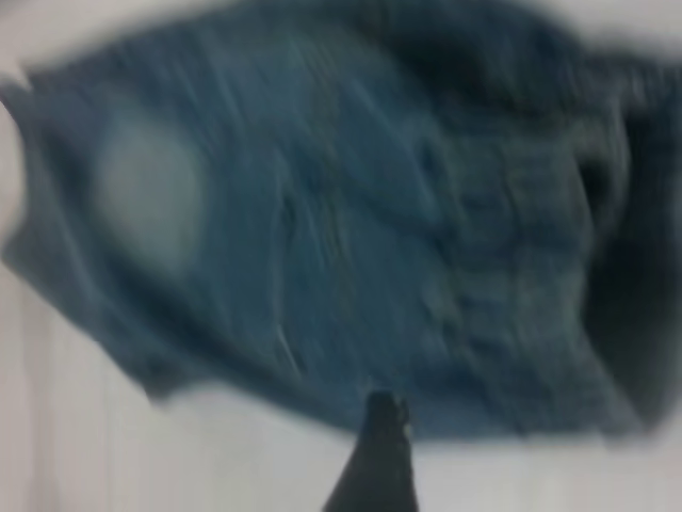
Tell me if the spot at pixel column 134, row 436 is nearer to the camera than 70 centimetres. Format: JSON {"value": true}
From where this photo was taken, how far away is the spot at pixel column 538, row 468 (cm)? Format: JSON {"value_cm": 24.5}
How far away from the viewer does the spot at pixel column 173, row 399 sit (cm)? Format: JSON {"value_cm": 41.8}
